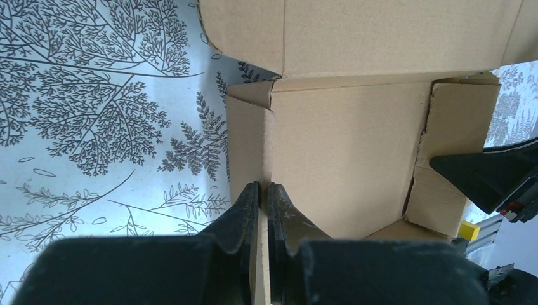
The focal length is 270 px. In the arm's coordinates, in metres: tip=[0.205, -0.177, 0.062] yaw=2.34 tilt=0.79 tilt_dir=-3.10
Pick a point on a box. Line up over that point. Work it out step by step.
Box: pixel (341, 126)
Spot straight below the gripper: (235, 169)
Error right in the image ≈ 0.110 m
Error up in the image ≈ 0.015 m
Image right, in the arm's axes = (cos(yaw), sin(yaw)) = (cos(2.34), sin(2.34)) = (-0.696, 0.718)
Image up, in the arm's axes = (-sin(yaw), cos(yaw)) = (-0.718, -0.696)
Move = error right × image right + error up × image up = 0.110 × (-0.696, 0.718) + 0.015 × (-0.718, -0.696) = (-0.087, 0.069) m
New position = tip + move = (0.205, -0.177) + (-0.087, 0.069) = (0.118, -0.108) m
Distance to move = √((-0.087)² + 0.069²) = 0.111 m
Lined up to begin with (within 0.02 m)? 0.111 ≥ 0.02, so no
